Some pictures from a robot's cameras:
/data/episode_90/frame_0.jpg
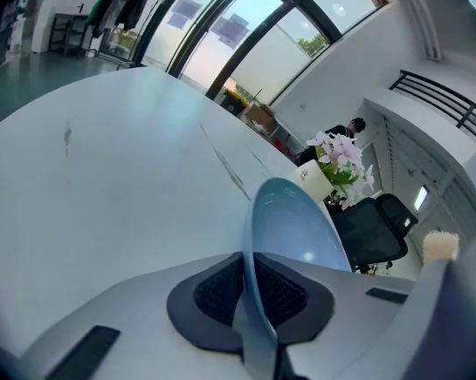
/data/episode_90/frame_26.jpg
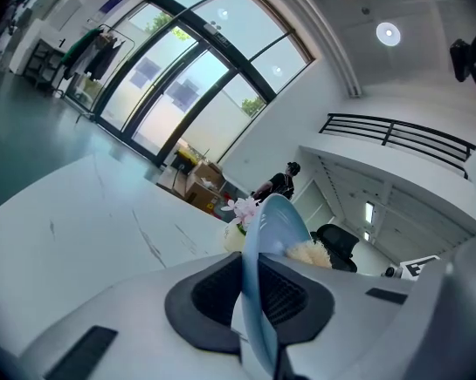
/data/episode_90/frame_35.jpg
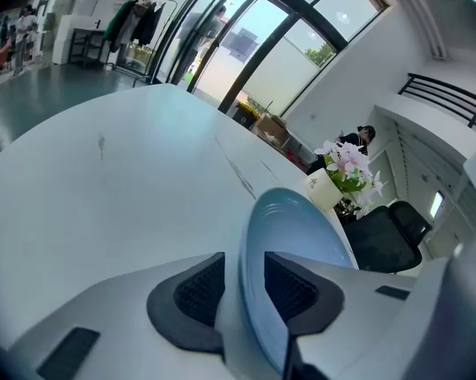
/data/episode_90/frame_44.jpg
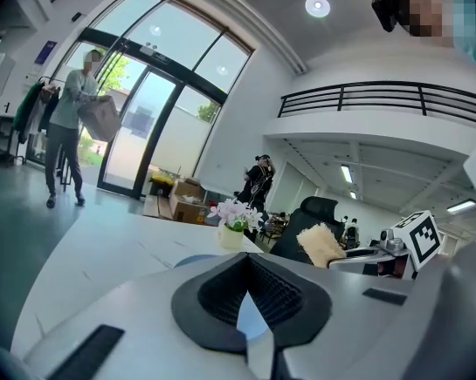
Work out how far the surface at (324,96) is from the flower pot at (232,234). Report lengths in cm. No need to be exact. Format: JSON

{"value_cm": 346}

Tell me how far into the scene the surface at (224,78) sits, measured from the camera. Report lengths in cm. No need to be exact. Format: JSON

{"value_cm": 249}

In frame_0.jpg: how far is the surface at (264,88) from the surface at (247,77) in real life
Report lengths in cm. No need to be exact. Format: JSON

{"value_cm": 35}

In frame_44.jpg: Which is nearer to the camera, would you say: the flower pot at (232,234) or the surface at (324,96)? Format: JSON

{"value": "flower pot at (232,234)"}

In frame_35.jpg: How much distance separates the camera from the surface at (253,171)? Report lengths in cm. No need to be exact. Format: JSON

{"value_cm": 25}

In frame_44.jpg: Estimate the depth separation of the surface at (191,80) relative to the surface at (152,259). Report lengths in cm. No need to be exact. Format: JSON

{"value_cm": 184}

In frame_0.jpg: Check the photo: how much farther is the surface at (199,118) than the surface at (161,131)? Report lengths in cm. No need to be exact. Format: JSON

{"value_cm": 8}

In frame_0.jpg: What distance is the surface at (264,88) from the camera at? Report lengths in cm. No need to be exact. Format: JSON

{"value_cm": 196}

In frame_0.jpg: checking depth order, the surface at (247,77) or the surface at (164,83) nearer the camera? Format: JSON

{"value": "surface at (164,83)"}

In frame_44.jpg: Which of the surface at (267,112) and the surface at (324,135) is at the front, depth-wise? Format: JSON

{"value": "surface at (324,135)"}

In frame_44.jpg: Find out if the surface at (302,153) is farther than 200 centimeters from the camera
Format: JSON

{"value": true}

